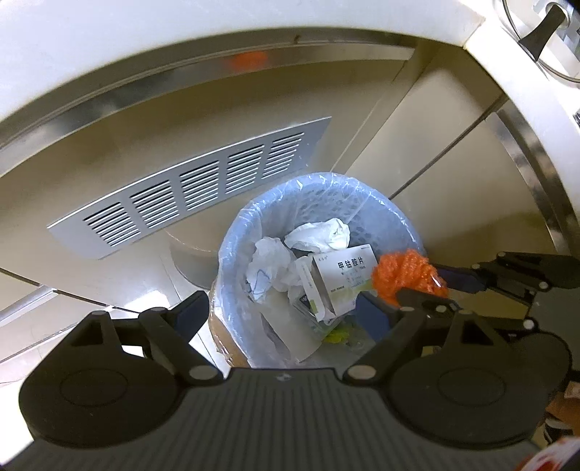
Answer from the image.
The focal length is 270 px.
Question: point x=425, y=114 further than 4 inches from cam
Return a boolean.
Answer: true

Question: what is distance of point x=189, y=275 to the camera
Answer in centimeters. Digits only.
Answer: 40.0

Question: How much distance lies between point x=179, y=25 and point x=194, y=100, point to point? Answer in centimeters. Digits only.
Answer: 6.4

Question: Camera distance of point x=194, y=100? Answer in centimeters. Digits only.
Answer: 11.9

